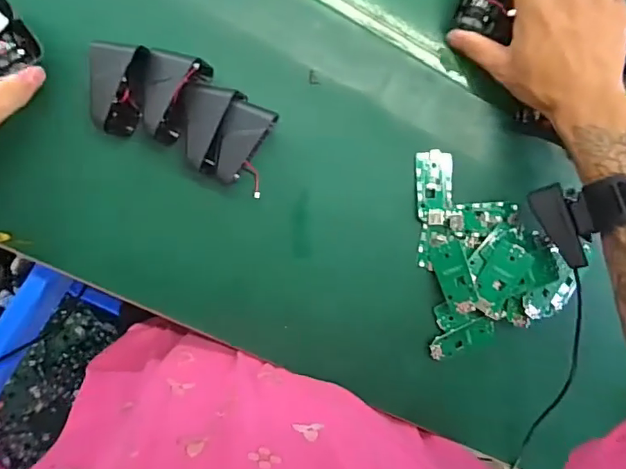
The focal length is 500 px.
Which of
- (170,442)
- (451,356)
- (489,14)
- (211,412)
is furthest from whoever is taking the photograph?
(451,356)

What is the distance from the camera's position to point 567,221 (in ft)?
1.28

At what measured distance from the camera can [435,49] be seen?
43.4 centimetres

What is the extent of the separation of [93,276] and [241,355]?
14.0 cm

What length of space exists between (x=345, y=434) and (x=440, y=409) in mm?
165

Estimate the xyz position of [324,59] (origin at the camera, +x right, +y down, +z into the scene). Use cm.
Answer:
(1.0, -14.6, 41.7)

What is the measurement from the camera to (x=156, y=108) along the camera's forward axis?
14.86 inches

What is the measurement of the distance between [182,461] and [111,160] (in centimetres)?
24.3

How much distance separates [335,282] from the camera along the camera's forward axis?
0.45m

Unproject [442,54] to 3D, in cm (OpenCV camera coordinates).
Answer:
(11.6, -16.1, 43.7)

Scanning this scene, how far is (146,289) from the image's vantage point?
42.9 cm

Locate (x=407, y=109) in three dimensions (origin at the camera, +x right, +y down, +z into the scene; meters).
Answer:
(0.082, -0.109, 0.430)

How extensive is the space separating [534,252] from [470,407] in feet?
0.55

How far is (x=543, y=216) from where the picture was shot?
15.80 inches

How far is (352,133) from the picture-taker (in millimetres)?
428

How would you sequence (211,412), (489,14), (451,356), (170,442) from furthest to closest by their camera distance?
(451,356), (489,14), (211,412), (170,442)

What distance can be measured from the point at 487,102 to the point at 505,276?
0.511 ft

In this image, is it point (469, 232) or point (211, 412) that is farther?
point (469, 232)

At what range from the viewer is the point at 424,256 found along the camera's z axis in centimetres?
44.9

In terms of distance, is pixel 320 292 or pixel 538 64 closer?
pixel 538 64

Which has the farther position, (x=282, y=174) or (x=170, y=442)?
(x=282, y=174)

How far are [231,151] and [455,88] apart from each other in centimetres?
20.4

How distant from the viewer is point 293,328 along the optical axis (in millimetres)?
451
